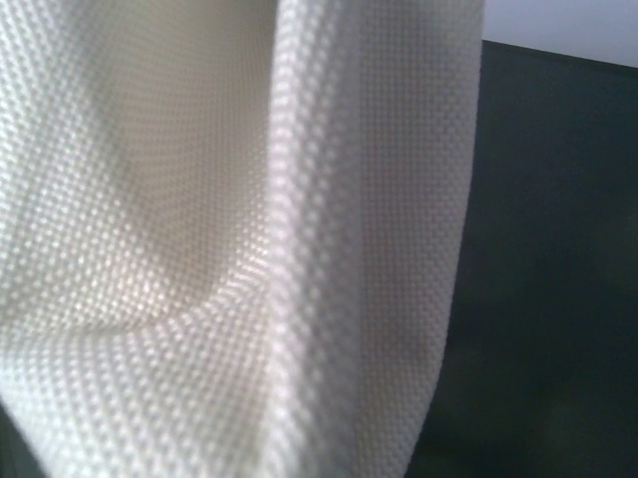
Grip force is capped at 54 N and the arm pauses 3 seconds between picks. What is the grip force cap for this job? 54 N
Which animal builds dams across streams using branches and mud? The beaver
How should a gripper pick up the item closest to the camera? Pinch one of its raised folds gently and lift slowly so it doesn't snag.
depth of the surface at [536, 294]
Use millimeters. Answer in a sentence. It's about 350mm away.
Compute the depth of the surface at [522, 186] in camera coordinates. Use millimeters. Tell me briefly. Approximately 415mm.
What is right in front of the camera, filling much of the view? Off-white woven fabric
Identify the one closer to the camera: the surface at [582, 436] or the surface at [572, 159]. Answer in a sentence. The surface at [582, 436] is nearer the lens.
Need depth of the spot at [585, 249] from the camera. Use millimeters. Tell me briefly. 362mm from the camera.
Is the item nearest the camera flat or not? It is not flat; it hangs in loose folds.
